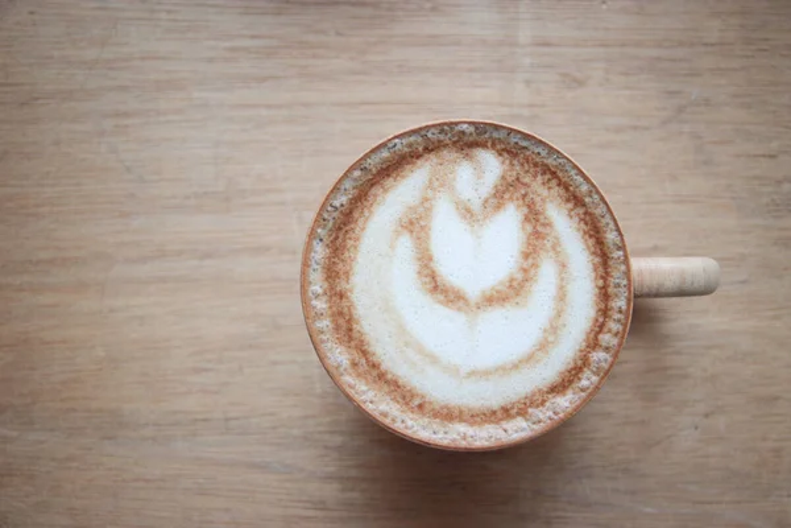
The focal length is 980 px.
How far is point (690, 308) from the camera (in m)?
0.305
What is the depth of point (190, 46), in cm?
30.7
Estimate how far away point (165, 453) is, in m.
0.303
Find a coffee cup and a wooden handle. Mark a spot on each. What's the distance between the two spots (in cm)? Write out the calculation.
Coffee cup: at (475, 287), depth ≈ 26.8 cm
Wooden handle: at (675, 276), depth ≈ 27.0 cm
Offset across the image ≈ 5.5 cm
Depth offset = 27.0 − 26.8 = 0.2 cm
Straight-line distance = √(offset across the image² + depth offset²) = √(5.5² + 0.2²) = 5.5 cm
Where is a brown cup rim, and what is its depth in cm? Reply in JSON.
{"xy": [389, 425], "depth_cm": 26.2}
